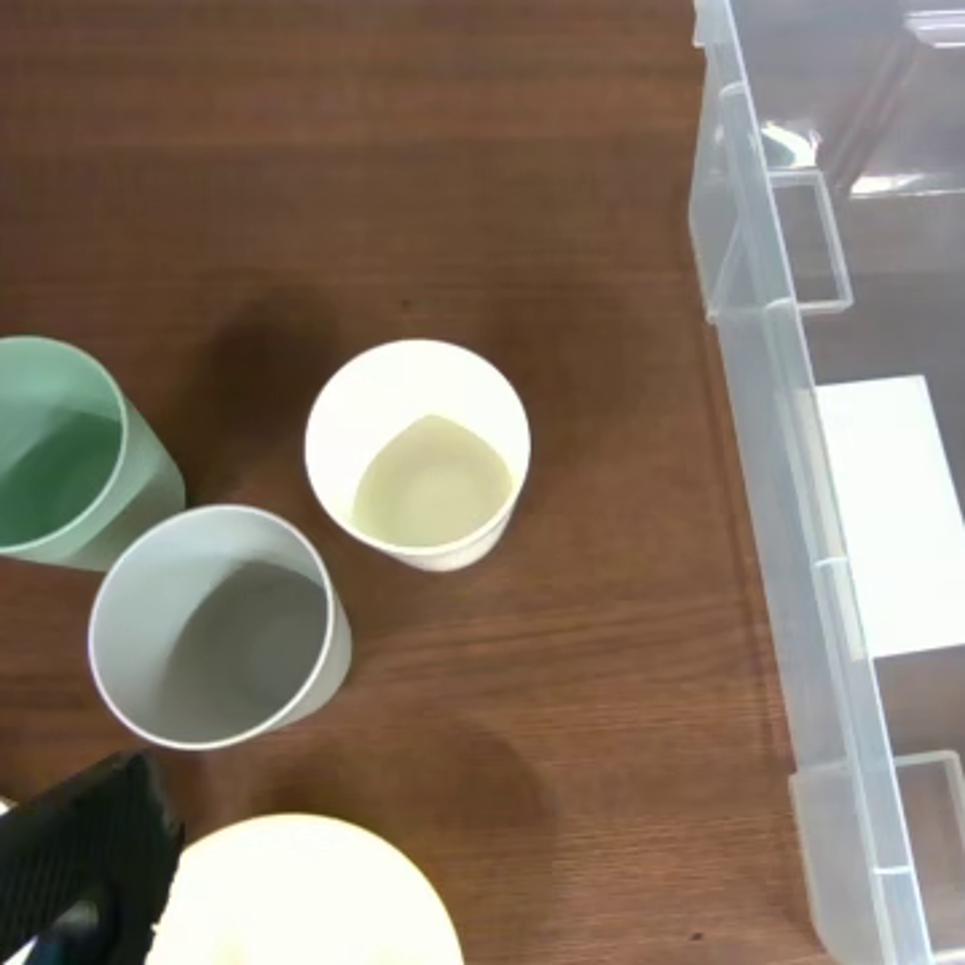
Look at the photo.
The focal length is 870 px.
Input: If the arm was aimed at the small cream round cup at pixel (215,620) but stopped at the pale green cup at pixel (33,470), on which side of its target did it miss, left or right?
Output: left
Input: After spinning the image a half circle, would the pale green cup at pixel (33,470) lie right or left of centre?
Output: right
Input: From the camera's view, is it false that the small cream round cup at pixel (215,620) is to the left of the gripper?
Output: no
